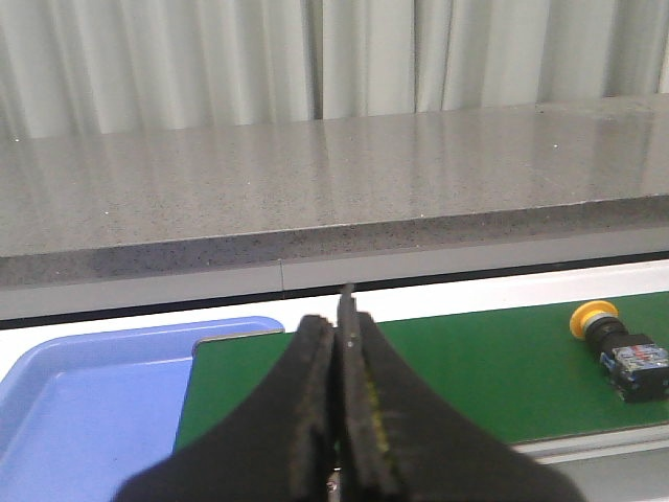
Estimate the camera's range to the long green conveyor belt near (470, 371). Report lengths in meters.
Approximately 0.388 meters.
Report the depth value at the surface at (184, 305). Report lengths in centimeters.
Approximately 60.9 centimeters.
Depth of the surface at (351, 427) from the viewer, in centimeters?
Approximately 7.6 centimeters.
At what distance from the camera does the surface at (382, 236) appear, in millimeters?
Approximately 601 millimeters.
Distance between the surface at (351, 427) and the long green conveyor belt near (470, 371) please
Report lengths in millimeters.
Approximately 336 millimeters.
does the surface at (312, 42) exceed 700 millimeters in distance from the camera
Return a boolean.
True
